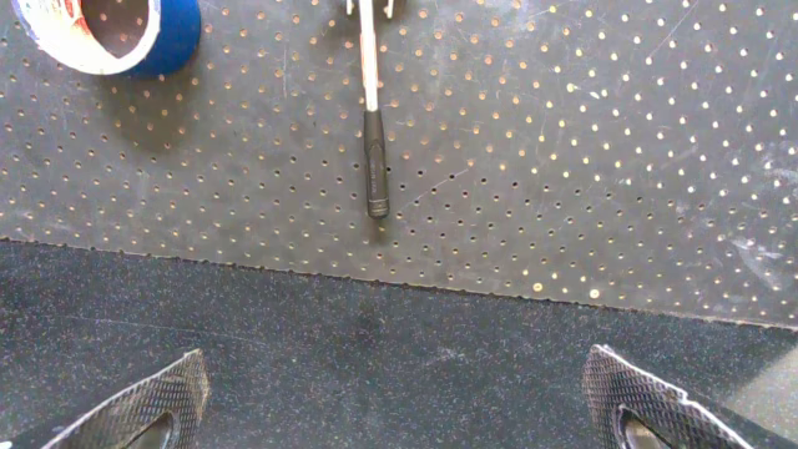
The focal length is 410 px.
Q1. Quick check: fingertips to the tape roll, along the approach axis, how far?
A1. about 24.5 cm

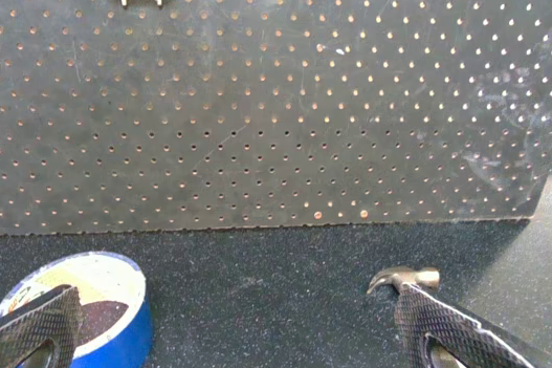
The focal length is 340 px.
Q2. Quick check: fingertips to the pegboard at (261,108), along the approach axis, how far?
A2. about 25.7 cm

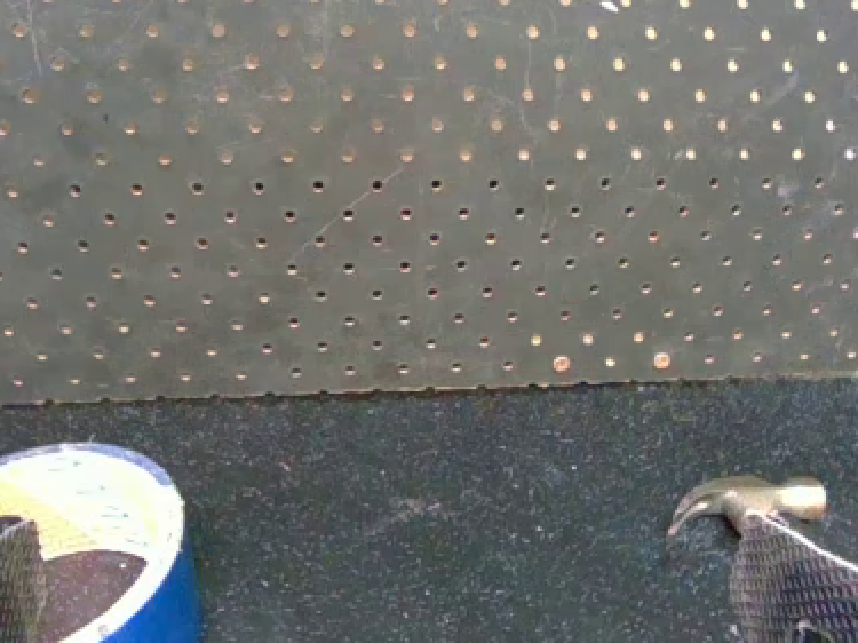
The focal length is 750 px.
Q3. Quick check: fingertips to the tape roll, along the approach axis, how far?
A3. about 12.7 cm

